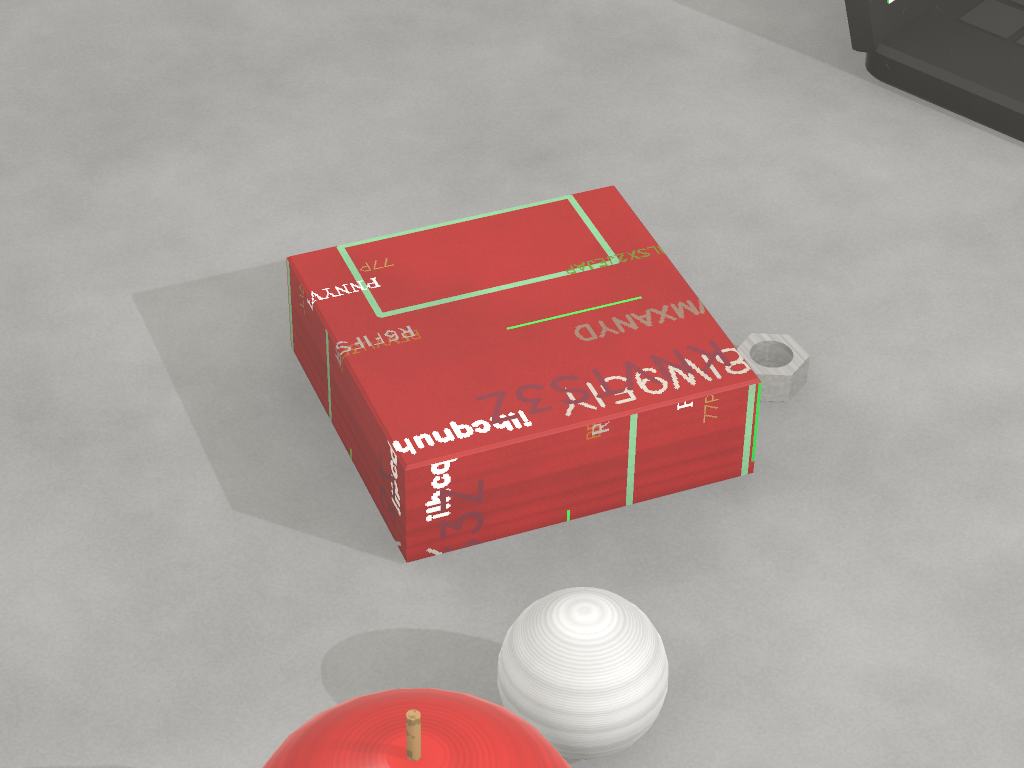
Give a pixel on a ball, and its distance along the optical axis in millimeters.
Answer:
(584, 671), 508 millimeters

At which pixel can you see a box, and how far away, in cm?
[519, 370], 58.5 cm

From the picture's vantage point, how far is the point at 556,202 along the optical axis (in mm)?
637

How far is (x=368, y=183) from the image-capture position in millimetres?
693

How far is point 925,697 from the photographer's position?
0.546 metres

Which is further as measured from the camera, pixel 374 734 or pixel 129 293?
pixel 129 293

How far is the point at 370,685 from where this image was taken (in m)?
0.547

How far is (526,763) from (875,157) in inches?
11.86

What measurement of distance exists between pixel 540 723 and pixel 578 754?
0.44 inches

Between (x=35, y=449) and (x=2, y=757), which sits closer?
(x=2, y=757)

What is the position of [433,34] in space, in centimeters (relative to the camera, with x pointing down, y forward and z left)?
(-10.2, 75.3, 2.3)

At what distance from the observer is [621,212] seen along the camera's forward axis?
24.96 inches

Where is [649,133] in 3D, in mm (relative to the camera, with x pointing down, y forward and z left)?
(-70, 714, -38)

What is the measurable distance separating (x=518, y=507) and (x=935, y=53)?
0.735 ft

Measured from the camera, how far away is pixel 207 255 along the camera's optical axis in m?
0.667

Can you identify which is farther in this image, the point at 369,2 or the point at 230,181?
the point at 369,2

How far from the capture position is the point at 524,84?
733mm

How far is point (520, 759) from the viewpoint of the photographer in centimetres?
45.1

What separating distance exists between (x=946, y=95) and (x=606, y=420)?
0.199 m
